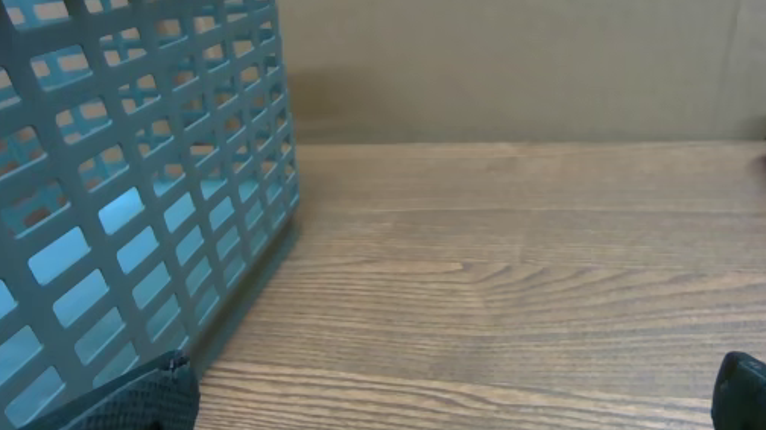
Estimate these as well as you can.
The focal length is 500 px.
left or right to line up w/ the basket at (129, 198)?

left

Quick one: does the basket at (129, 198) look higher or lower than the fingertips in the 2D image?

higher

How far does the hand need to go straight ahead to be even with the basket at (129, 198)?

15.5 cm

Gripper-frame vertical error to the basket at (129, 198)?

3.5 cm down

